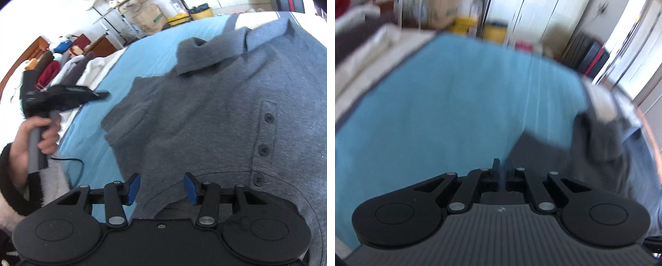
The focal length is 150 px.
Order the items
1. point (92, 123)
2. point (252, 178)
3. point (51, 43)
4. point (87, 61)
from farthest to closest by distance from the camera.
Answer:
point (51, 43) → point (87, 61) → point (92, 123) → point (252, 178)

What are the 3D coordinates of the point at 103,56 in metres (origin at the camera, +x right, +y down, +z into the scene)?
(-0.551, -0.823, 1.217)

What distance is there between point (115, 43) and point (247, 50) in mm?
1514

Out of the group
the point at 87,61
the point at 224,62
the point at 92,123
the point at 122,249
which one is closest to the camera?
the point at 122,249

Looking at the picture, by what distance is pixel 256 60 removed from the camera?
170mm

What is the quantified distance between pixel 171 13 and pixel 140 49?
145.4 cm

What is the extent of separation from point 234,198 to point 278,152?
0.270ft

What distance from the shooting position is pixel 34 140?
19.0 centimetres

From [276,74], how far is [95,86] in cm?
67.4

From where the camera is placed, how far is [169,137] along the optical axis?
19.8 cm

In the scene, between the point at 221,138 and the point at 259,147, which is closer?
the point at 259,147

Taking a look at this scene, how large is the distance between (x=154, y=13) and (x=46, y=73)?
1.339 m

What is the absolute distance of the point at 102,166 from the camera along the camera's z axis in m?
0.280

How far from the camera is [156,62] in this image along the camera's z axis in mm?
379

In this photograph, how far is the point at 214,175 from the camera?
142 mm

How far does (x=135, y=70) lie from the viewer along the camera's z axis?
431 mm

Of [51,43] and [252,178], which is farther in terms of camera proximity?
[51,43]

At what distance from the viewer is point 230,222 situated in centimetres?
5.2

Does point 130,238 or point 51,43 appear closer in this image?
point 130,238

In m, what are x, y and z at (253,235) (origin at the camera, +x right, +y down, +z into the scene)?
(0.036, 0.036, 0.043)

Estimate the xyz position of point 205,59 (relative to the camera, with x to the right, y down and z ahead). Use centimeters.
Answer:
(7.3, -13.6, 21.4)

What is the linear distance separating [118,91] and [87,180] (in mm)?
270

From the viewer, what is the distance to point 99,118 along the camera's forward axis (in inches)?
15.97
